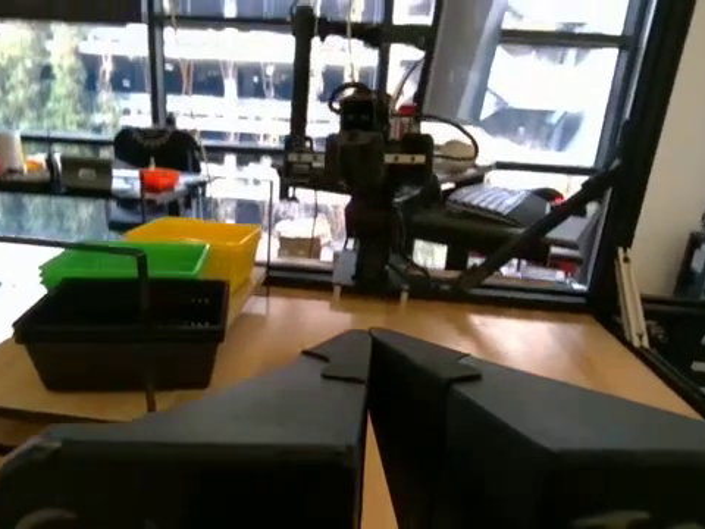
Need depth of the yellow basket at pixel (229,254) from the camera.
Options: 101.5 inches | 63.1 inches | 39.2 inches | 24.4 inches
24.4 inches
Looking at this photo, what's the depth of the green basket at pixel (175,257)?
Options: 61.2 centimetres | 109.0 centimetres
61.2 centimetres
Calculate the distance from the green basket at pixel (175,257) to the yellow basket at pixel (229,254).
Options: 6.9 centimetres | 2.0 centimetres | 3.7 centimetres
6.9 centimetres
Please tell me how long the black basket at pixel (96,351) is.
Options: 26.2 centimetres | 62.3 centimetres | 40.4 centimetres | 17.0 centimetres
17.0 centimetres
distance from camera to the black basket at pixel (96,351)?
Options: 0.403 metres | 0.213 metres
0.403 metres
